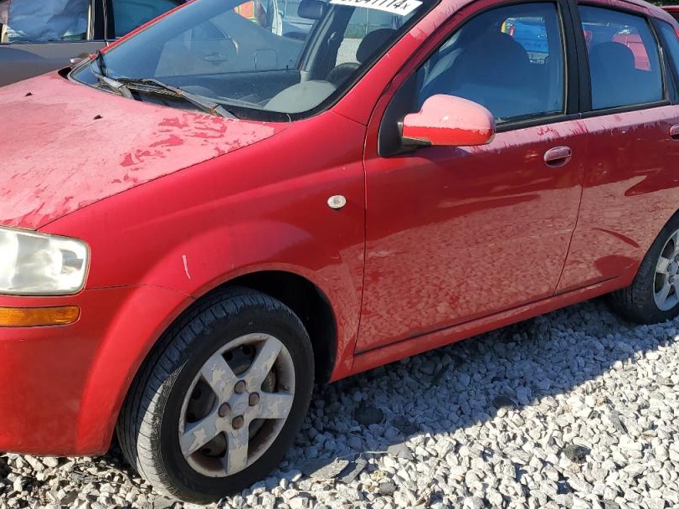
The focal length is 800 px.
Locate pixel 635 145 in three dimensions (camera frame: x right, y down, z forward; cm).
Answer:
(136, -51, 377)

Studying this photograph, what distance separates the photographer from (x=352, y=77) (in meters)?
2.76

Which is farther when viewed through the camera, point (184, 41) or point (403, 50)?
point (184, 41)

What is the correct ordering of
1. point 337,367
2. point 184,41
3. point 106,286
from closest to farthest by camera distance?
point 106,286
point 337,367
point 184,41

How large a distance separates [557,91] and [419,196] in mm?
1030

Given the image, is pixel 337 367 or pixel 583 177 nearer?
pixel 337 367

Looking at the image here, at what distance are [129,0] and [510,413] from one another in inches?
173

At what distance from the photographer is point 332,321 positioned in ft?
8.92

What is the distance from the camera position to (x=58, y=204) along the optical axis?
7.03ft

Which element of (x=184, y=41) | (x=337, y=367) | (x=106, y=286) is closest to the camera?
(x=106, y=286)

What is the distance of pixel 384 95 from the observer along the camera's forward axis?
2745mm

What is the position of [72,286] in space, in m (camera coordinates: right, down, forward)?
(-0.71, 0.09, 2.08)

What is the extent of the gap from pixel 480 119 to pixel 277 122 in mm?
668

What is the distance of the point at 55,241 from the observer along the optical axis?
2.09 m

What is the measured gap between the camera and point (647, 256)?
4.24 metres

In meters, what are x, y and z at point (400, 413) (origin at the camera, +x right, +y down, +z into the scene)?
(0.24, 0.64, 3.27)

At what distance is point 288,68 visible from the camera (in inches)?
121

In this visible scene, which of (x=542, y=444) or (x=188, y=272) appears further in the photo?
(x=542, y=444)

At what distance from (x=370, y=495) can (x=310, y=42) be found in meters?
1.76

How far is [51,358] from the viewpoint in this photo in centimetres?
210

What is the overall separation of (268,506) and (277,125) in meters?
1.23

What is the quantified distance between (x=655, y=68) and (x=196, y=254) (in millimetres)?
2903

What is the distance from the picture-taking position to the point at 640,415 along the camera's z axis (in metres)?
3.53
